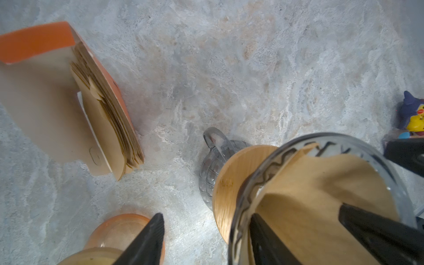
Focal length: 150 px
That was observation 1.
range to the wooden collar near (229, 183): 13.4 centimeters
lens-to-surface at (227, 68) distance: 24.7 centimeters
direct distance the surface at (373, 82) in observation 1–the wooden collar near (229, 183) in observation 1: 38.4 centimeters
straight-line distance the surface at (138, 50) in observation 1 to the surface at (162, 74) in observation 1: 4.7 centimeters
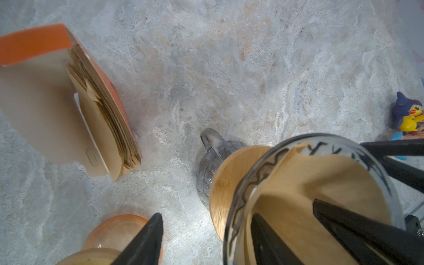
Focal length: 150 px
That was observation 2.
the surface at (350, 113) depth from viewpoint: 29.9 centimeters
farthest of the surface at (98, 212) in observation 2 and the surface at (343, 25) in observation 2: the surface at (343, 25) in observation 2
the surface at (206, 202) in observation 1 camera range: 23.8 centimeters
